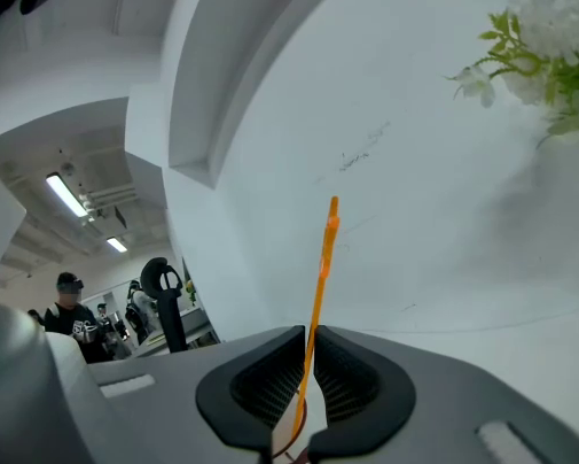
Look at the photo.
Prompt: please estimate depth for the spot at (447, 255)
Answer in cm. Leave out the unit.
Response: 15.5

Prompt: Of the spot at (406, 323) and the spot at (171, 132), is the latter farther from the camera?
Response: Yep.

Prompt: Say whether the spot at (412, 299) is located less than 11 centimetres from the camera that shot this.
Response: Nope.

